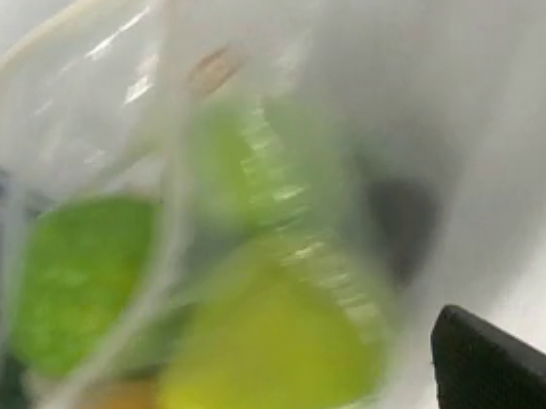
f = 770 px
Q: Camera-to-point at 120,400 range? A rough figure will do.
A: about 244 millimeters
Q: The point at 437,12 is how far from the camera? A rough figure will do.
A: about 385 millimeters
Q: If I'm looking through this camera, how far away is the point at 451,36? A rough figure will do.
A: about 383 millimeters
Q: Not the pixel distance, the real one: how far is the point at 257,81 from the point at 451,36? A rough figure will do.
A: about 110 millimeters
